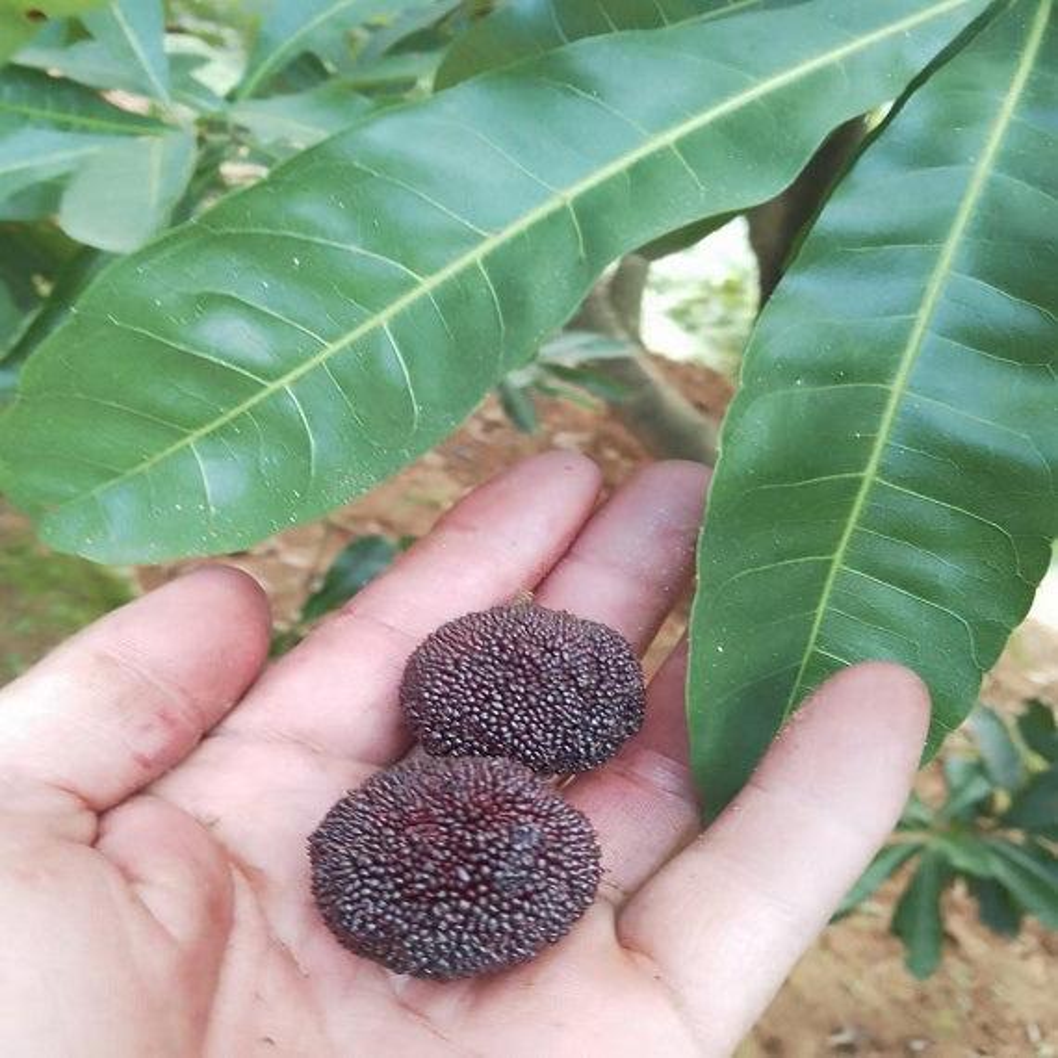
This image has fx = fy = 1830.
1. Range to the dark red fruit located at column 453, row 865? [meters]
Approx. 0.20 meters
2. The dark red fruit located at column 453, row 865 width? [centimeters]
Approx. 3 centimeters
